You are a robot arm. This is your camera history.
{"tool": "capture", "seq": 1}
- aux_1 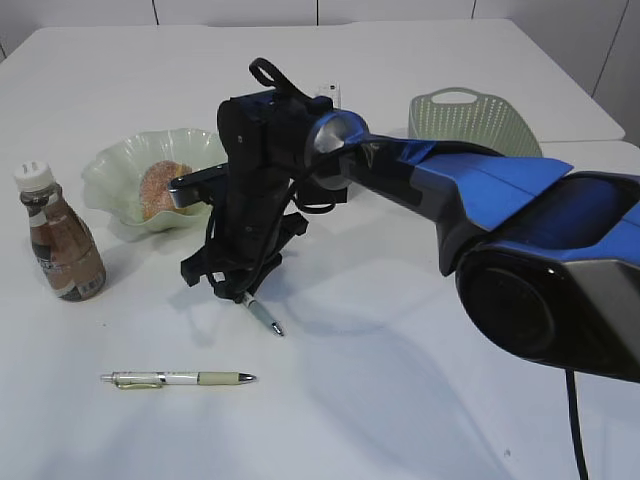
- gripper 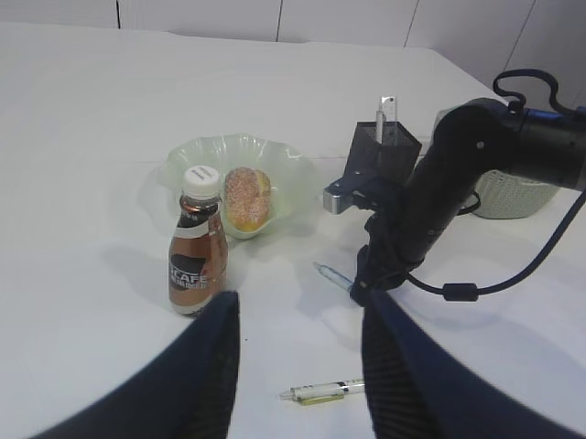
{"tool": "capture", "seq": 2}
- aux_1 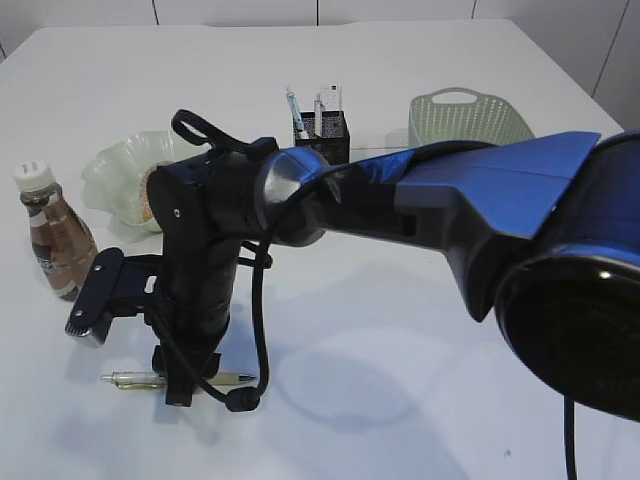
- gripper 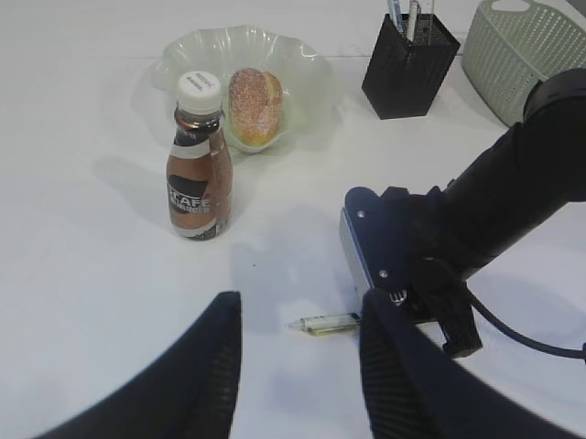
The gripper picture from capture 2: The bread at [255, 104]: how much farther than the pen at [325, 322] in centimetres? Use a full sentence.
The additional distance from the camera to the bread at [255, 104], beyond the pen at [325, 322], is 9.2 cm.
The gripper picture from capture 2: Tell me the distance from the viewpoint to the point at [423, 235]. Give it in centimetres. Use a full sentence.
The camera depth at the point at [423, 235] is 30.8 cm.
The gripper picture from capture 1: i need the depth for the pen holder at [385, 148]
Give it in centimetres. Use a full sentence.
In camera coordinates, the pen holder at [385, 148] has a depth of 61.2 cm.
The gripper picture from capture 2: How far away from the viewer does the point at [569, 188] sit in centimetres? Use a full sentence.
The distance between the lens and the point at [569, 188] is 24.3 cm.
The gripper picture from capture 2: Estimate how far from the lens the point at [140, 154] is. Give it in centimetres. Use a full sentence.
The depth of the point at [140, 154] is 49.7 cm.
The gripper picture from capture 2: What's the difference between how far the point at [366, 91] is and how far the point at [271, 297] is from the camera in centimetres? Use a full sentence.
The depth gap between the point at [271, 297] and the farther point at [366, 91] is 21.8 cm.
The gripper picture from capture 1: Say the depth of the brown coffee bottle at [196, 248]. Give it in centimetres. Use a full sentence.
The depth of the brown coffee bottle at [196, 248] is 41.7 cm.
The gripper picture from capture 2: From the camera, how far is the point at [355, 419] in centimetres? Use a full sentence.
The point at [355, 419] sits 35.5 cm from the camera.
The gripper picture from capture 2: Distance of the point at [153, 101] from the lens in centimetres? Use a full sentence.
The distance from the camera to the point at [153, 101] is 55.5 cm.
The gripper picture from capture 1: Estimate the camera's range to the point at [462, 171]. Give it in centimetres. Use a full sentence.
The camera sees the point at [462, 171] at a depth of 38.8 cm.
